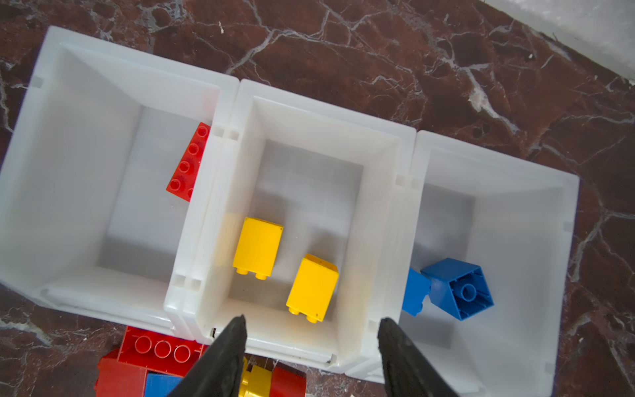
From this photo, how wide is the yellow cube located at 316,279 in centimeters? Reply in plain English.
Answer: I'd estimate 3.3 centimeters.
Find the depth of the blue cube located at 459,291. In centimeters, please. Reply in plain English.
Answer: Around 18.3 centimeters.
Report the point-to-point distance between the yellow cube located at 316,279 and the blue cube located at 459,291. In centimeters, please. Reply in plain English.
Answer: Looks like 11.8 centimeters.
